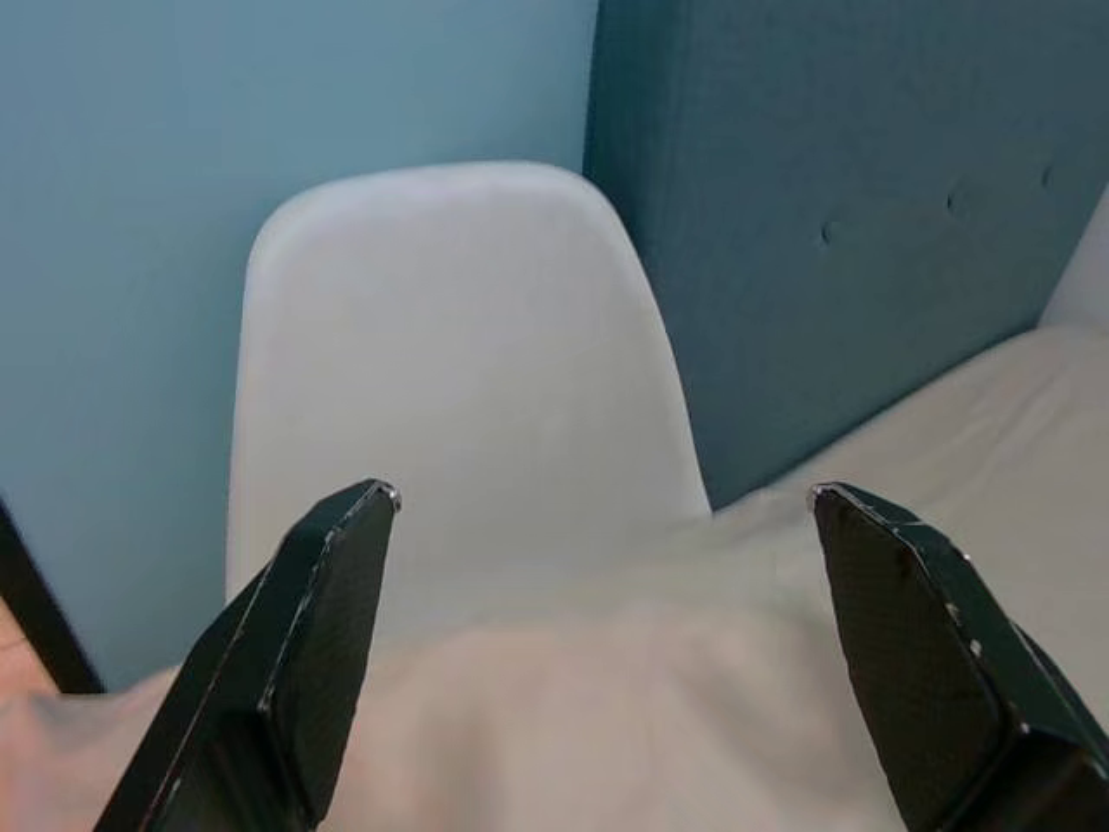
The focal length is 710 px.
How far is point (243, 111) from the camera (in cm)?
40.9
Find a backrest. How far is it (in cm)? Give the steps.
Pixel: (453, 328)
Opposite edges: (236, 399), (670, 356)
Span in pixels = √((670 - 236)² + (399 - 356)²) = 436 px
Physical span ≈ 29.6 cm
Distance from the camera = focal length · physical span / span in pixels = 710 · 29.6 / 436 = 48.2 cm
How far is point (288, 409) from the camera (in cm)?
43.3
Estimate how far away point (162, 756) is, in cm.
6.2
